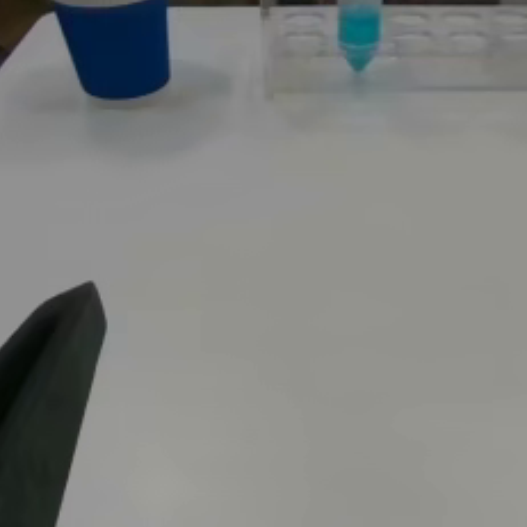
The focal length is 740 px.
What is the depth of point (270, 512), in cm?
25.9
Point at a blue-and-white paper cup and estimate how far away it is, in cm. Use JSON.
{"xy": [106, 30], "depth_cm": 44.0}
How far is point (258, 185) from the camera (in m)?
0.412
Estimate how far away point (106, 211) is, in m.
0.394
